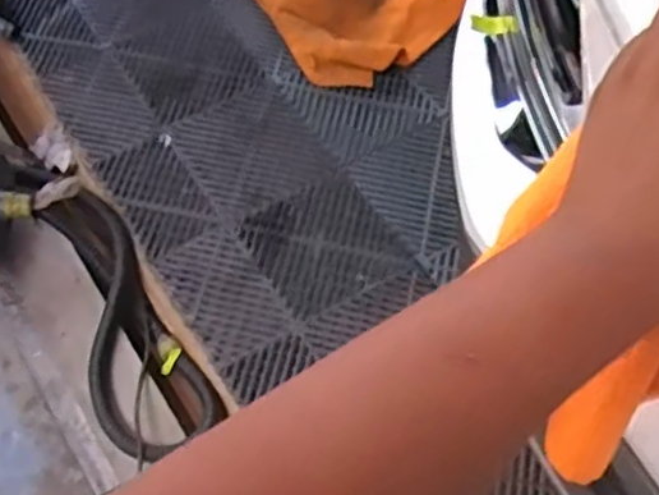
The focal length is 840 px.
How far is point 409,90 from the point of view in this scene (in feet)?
4.533

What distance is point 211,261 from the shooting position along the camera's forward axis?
3.967 feet

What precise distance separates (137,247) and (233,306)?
175 mm

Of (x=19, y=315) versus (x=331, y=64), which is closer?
(x=19, y=315)

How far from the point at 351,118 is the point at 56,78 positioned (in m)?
0.488

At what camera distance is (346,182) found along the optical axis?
4.204 feet

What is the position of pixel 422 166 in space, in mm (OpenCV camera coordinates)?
(137, -121, 1305)

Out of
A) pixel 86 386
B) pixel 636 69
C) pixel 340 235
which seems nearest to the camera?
pixel 636 69

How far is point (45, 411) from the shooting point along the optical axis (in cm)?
108.5

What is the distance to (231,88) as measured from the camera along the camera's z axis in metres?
1.373

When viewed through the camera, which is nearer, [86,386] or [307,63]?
[86,386]

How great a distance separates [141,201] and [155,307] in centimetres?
17.7

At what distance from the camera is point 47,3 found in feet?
4.721

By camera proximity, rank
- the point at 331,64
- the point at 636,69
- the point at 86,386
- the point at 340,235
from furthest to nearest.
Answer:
the point at 331,64 > the point at 340,235 > the point at 86,386 > the point at 636,69

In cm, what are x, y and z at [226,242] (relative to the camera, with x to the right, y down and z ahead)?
(-15.2, -0.7, 122.1)

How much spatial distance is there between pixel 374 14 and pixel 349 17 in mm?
45

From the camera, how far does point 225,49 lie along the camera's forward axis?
140.5 centimetres

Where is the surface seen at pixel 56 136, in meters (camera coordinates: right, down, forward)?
(-0.442, -0.181, 1.325)

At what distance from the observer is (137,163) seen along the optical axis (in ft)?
4.201

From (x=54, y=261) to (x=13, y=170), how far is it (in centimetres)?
14.2

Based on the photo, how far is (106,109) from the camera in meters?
1.335

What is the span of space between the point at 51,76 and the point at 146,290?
0.440 metres
